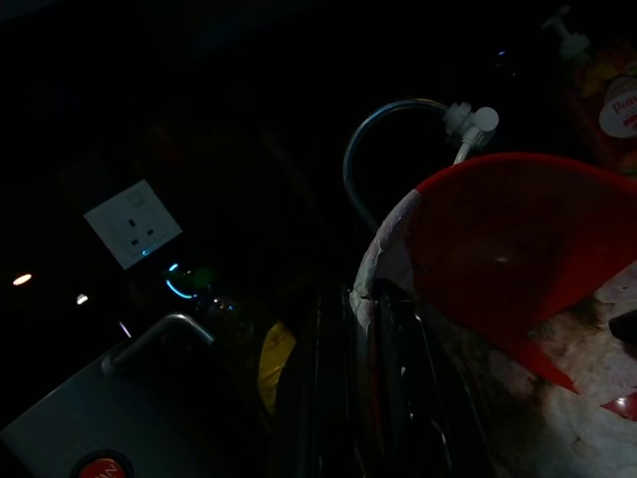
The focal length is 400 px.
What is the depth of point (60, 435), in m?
0.317
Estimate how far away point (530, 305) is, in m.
0.144
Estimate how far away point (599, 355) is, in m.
0.132
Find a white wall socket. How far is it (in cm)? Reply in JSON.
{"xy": [131, 223], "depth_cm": 47.8}
